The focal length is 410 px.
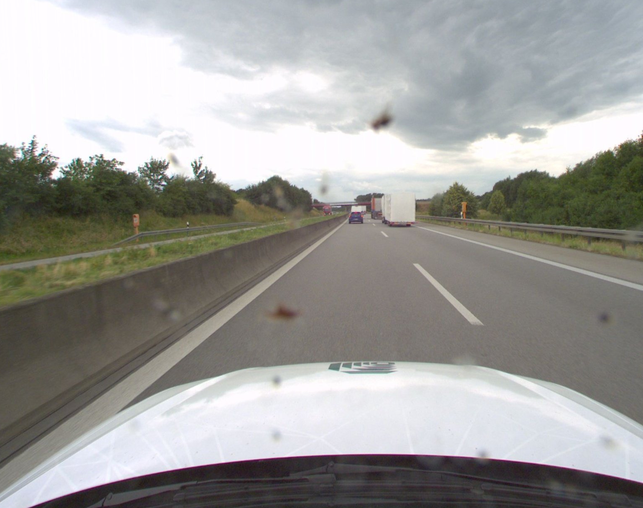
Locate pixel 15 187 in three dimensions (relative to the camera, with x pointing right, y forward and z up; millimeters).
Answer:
(-19241, 27263, 4297)

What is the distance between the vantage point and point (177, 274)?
6156mm

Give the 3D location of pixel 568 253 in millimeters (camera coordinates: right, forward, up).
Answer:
(8256, 12874, 23)

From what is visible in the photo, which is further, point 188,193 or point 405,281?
point 188,193

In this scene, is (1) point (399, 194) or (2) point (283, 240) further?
(1) point (399, 194)

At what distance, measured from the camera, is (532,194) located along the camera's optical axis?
197 ft

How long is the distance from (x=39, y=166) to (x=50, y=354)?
3127 cm

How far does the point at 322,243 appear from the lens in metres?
19.5

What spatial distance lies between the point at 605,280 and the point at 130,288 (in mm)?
8635

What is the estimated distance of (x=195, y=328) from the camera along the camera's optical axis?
18.3ft

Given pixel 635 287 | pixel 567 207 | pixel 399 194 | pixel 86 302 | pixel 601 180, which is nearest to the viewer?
pixel 86 302

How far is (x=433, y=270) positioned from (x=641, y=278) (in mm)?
4420

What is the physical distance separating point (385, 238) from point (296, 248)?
24.6 ft

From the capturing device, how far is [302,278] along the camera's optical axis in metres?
9.37

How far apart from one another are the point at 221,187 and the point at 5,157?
40.2 m

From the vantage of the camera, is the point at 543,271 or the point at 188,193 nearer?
the point at 543,271

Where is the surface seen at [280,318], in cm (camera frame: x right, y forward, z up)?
(-56, 605, -88)

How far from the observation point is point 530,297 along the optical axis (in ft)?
22.3

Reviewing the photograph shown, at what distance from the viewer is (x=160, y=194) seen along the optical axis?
167ft

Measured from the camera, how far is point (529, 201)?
180 feet

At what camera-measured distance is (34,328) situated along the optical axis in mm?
3595

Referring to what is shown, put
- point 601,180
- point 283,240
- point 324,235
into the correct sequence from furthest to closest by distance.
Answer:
point 601,180 → point 324,235 → point 283,240

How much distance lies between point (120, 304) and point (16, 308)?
4.22 ft
